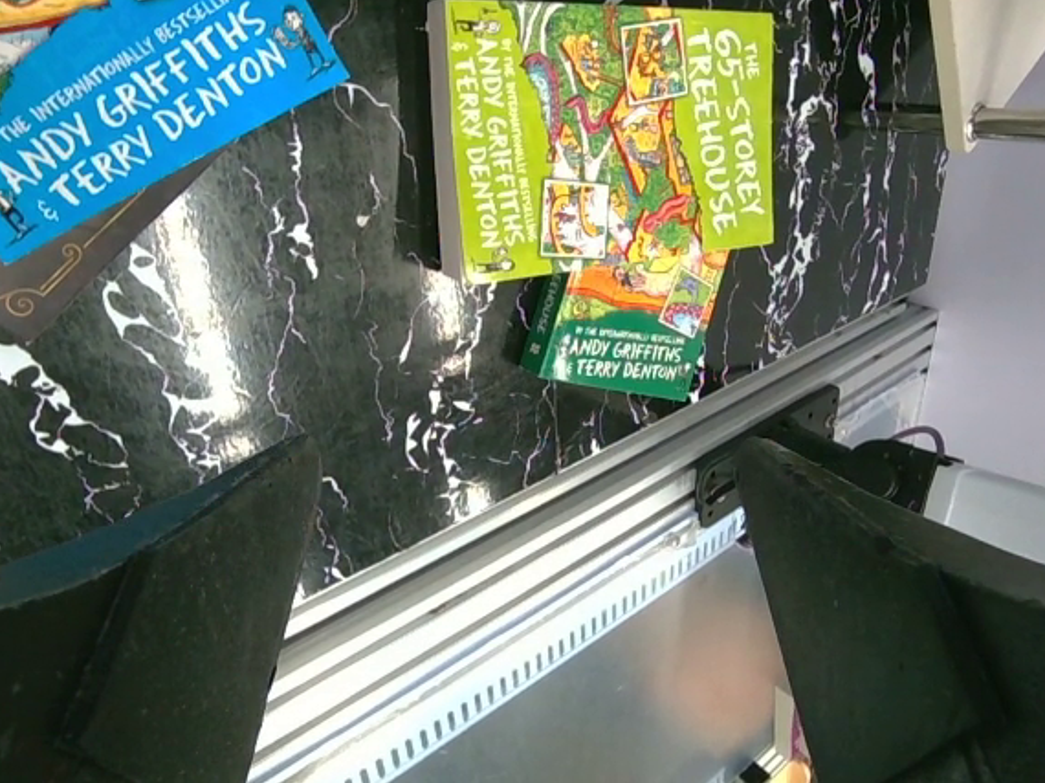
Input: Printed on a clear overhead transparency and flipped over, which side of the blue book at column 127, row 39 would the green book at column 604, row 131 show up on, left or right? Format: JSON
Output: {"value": "left"}
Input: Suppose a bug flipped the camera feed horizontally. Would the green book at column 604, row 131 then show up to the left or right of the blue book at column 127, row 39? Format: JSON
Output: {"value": "left"}
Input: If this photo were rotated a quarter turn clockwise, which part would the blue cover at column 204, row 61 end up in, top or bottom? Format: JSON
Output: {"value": "top"}
